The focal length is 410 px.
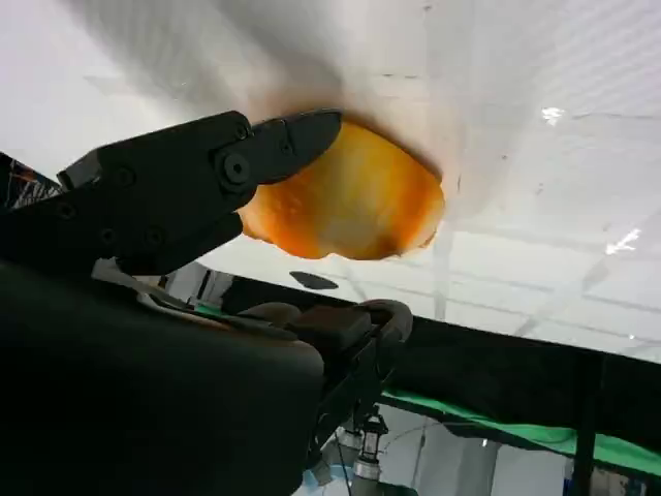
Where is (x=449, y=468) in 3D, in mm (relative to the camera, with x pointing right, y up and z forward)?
(424, -772, 1428)

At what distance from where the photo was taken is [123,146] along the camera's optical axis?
7.3cm

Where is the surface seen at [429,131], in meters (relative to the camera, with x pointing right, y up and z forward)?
(0.036, 0.045, 0.150)

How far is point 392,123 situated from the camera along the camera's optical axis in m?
0.151

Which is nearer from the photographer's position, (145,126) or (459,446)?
(145,126)

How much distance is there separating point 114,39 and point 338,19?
93mm

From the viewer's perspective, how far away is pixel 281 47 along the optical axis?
0.129 meters

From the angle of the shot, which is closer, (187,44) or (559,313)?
(187,44)

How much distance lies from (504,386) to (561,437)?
12.7 cm

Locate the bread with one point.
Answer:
(351, 202)

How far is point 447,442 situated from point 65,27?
1592 millimetres

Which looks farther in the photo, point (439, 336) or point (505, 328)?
point (439, 336)

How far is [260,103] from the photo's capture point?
0.535 ft

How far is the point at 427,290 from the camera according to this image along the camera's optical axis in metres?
0.377

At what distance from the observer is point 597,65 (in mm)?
103

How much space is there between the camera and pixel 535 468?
1.465 metres

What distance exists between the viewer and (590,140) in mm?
130

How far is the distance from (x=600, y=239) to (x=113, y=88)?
24.0 centimetres
